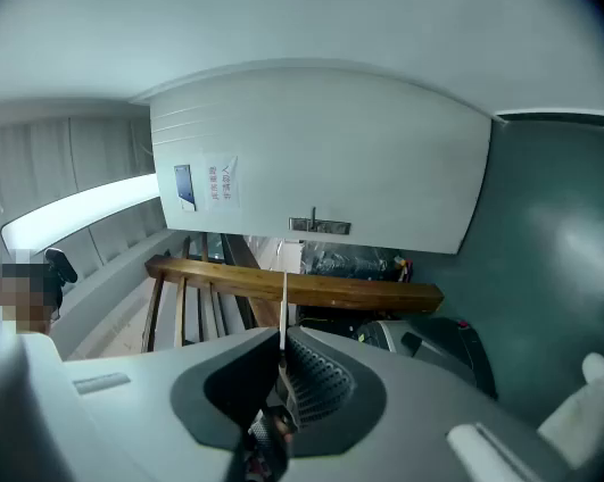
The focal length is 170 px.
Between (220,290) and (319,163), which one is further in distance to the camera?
(220,290)

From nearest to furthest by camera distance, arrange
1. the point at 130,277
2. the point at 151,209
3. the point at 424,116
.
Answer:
1. the point at 424,116
2. the point at 130,277
3. the point at 151,209

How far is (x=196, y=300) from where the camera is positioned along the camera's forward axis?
248.3 cm

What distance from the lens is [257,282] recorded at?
42.32 inches

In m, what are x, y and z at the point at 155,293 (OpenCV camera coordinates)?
(-1.002, 0.360, 0.909)

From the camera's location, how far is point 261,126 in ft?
2.431

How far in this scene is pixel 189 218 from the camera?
0.979 metres

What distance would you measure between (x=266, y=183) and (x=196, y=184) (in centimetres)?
43.7

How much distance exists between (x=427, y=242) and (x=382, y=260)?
74.2 centimetres

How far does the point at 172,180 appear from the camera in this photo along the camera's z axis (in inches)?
34.34

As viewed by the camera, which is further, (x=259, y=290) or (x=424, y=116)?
(x=259, y=290)

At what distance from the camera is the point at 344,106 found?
678mm

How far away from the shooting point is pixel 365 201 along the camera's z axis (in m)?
0.871

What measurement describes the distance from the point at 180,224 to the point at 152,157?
0.942 m

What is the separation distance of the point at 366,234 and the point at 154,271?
1.630m

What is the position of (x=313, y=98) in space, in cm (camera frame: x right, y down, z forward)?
(6.4, -66.0, 67.2)

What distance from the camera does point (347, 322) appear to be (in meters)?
1.631

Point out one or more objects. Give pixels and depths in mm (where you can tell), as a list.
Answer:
- distant handle (320, 227): 950 mm
- key (283, 307)
